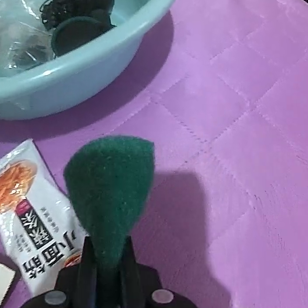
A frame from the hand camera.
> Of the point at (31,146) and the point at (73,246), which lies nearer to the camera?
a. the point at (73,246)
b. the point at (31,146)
a. the point at (73,246)
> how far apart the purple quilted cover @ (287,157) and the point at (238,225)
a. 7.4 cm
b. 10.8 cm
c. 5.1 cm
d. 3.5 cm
a. 7.4 cm
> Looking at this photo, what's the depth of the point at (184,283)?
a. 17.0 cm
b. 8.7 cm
a. 17.0 cm
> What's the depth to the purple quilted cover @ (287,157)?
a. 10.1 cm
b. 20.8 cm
b. 20.8 cm
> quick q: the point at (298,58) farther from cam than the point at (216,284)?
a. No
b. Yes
b. Yes
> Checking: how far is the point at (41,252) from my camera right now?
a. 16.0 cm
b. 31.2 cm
a. 16.0 cm
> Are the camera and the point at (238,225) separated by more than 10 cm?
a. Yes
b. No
a. Yes
